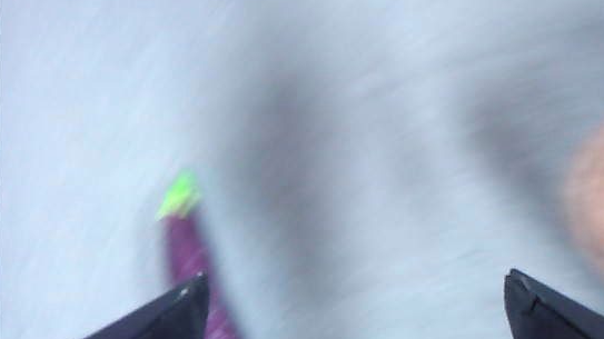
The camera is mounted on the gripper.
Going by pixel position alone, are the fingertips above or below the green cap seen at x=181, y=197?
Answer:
Below
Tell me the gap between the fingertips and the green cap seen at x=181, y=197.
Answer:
Roughly 317 mm
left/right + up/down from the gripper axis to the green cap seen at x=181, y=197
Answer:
Left by 145 mm, down by 82 mm
